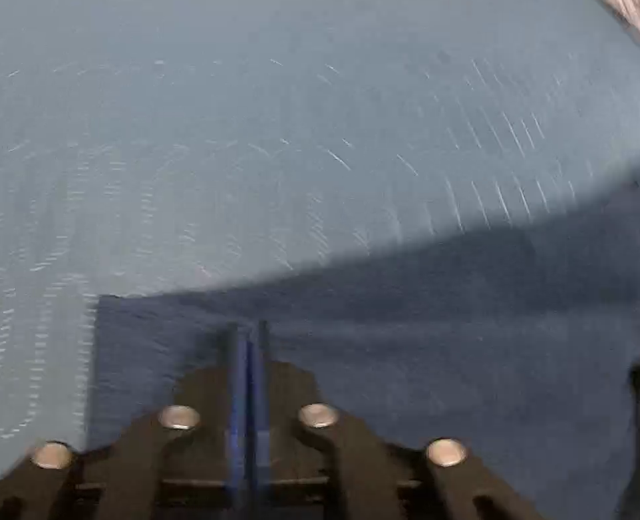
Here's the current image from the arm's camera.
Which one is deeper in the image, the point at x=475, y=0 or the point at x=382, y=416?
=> point at x=475, y=0
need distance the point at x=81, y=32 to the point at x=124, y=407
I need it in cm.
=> 22.6
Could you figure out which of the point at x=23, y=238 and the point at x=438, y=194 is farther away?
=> point at x=438, y=194
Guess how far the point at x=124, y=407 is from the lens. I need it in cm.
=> 10.9
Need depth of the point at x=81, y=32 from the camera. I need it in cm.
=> 19.7
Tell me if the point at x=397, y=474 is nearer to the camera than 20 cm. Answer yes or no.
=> yes
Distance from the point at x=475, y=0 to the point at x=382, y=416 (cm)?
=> 42.2
